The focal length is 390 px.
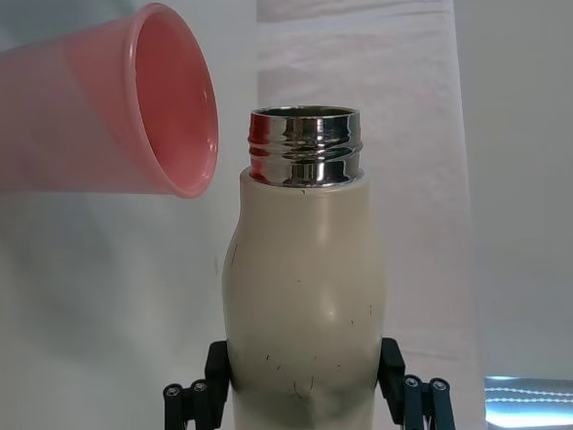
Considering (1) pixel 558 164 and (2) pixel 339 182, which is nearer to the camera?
(2) pixel 339 182

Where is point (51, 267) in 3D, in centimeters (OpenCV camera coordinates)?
(-11.4, 2.6, 18.4)

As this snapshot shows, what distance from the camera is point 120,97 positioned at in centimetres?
11.2

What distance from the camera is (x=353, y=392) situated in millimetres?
144

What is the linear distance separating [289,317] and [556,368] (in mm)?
769

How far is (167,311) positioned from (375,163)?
400 millimetres

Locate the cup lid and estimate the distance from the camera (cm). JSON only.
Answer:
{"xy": [121, 111], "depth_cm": 11.3}

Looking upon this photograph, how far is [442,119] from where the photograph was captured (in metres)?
0.574

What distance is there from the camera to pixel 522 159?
2.228 ft

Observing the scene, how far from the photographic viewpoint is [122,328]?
23.3 cm

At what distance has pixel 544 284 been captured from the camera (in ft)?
2.238

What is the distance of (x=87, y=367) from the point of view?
0.201 m

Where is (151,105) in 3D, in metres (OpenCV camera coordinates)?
(-0.059, -0.048, 0.169)

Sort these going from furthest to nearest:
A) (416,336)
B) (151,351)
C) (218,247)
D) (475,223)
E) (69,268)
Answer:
(475,223), (416,336), (218,247), (151,351), (69,268)

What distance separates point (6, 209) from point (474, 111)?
72.3 centimetres

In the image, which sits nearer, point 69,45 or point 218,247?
point 69,45

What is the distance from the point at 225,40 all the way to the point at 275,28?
21.8 cm

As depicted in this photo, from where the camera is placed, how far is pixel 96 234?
21.9 centimetres

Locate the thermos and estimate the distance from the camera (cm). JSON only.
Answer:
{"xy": [303, 300], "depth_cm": 12.9}
